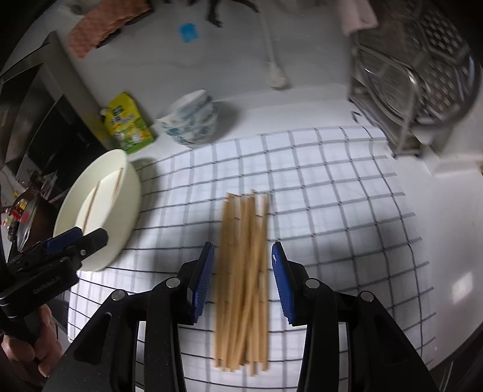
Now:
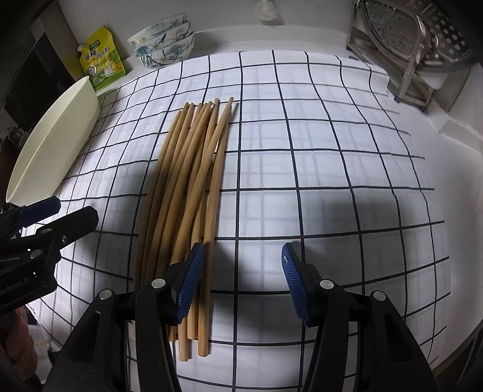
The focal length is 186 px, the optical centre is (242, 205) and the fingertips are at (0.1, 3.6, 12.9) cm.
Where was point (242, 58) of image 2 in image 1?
[266, 142]
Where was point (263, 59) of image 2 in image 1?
[282, 142]
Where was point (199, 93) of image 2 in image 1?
[235, 180]
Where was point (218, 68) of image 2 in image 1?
[246, 153]
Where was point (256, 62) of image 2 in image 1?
[277, 146]
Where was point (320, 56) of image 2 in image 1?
[329, 134]
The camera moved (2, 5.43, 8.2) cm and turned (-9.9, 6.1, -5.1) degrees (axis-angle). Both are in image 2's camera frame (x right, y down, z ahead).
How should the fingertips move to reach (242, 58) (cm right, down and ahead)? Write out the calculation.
In image 1: (266, 142)
Lens distortion: too large to triangulate
Depth by eye ≈ 20.1 cm
Right of the camera ≈ 0.0 cm
Down from the camera ≈ -20.9 cm
From the fingertips = (right, down, depth) - fingertips = (0.0, -20.9, 20.1) - (0.1, 3.6, 12.9) = (-0.1, -24.5, 7.2) cm
Is that point where the fingertips would close? no
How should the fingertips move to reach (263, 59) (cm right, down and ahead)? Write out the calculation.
In image 1: (282, 142)
Lens distortion: too large to triangulate
Depth by eye ≈ 19.8 cm
Right of the camera ≈ 2.9 cm
Down from the camera ≈ -20.3 cm
From the fingertips = (right, down, depth) - fingertips = (2.9, -20.3, 19.8) - (0.1, 3.6, 12.9) = (2.8, -23.9, 6.9) cm
Is that point where the fingertips would close? no
